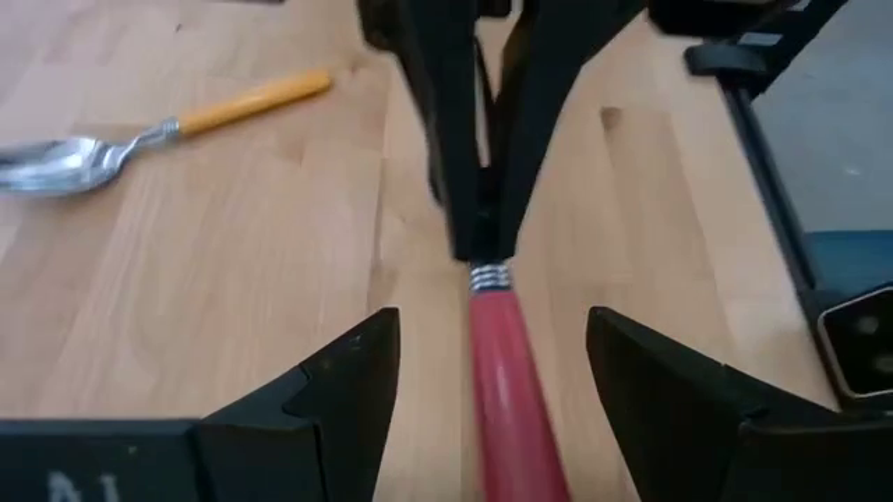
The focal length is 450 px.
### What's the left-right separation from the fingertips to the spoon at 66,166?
22.2 cm left

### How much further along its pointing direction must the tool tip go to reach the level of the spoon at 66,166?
15.0 cm

